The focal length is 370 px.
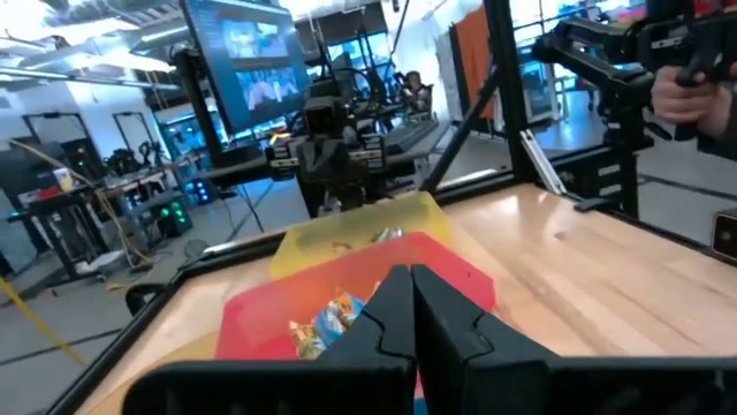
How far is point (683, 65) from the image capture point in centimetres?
44.0

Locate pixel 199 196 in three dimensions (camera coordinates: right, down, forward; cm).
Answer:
(-232.9, -20.6, 504.2)

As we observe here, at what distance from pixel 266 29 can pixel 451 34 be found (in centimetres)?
340.1

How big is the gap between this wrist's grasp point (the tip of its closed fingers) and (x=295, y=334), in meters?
0.348

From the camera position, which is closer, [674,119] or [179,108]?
[674,119]

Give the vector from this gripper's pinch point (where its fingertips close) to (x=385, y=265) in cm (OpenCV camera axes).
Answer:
(0.7, 5.0, 37.2)

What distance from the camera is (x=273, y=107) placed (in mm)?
1357

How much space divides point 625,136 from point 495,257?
462mm

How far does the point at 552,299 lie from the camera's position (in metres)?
0.393

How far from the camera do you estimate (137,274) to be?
3.526m

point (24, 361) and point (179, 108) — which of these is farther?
point (179, 108)

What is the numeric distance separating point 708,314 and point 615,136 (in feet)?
1.784

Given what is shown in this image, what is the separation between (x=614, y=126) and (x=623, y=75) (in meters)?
0.102

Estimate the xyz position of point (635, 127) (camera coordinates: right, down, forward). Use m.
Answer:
(0.523, -0.167, 0.733)

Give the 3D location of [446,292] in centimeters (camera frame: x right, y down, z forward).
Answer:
(1.7, 1.8, 8.5)

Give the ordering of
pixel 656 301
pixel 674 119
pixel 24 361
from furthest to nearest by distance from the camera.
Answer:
pixel 24 361 → pixel 674 119 → pixel 656 301

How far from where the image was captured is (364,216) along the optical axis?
67.2cm

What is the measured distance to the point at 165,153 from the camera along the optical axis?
15.591ft

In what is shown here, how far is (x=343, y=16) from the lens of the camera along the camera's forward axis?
13.693 feet

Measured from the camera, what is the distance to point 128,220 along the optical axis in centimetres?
387.0

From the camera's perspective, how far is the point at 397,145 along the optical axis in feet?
3.593

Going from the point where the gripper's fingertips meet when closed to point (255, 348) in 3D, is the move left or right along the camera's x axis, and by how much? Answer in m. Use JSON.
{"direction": "left", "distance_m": 0.150}

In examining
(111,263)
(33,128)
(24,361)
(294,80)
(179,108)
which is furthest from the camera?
(179,108)

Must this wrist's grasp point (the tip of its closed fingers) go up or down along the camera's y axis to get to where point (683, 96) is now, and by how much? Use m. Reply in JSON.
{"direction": "up", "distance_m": 0.158}

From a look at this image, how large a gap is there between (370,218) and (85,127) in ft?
17.413

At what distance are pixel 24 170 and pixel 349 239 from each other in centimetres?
455.4

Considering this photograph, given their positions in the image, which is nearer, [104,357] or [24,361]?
[104,357]
